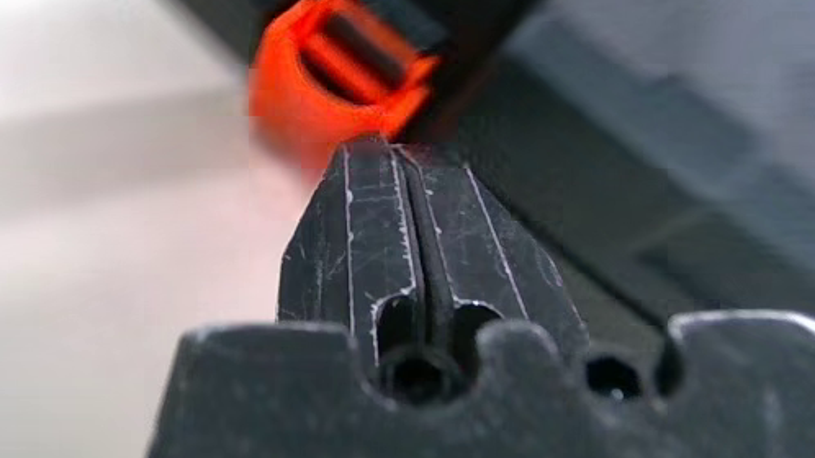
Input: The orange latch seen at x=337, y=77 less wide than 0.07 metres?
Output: Yes
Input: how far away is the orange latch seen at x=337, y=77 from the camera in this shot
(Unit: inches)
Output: 4.9 inches
